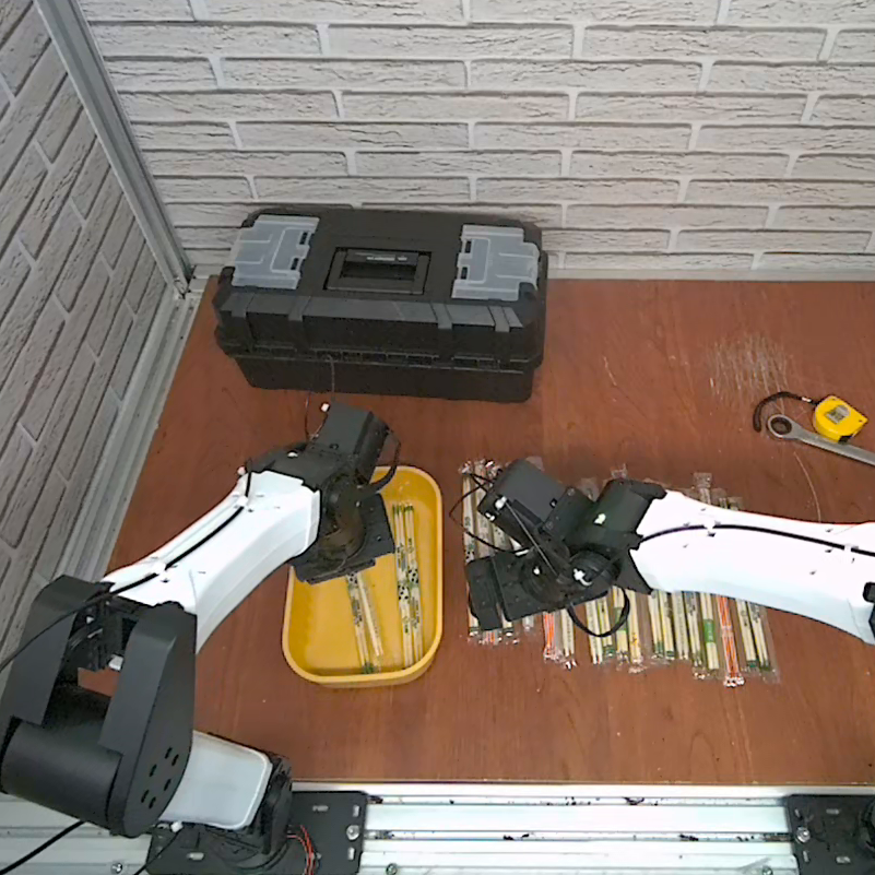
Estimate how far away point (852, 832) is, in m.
0.753
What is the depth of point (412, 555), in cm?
93.4
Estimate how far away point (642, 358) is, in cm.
113.9
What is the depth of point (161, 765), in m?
0.445
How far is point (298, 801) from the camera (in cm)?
77.0
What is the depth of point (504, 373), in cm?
98.4
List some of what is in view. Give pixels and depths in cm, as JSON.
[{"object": "silver metal wrench", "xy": [785, 428], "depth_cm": 105.3}]
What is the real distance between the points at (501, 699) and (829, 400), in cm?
57.9
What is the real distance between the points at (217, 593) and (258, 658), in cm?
41.5
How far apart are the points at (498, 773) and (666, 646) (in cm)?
22.2
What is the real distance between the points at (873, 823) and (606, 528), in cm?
36.7
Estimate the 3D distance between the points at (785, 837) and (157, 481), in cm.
81.6
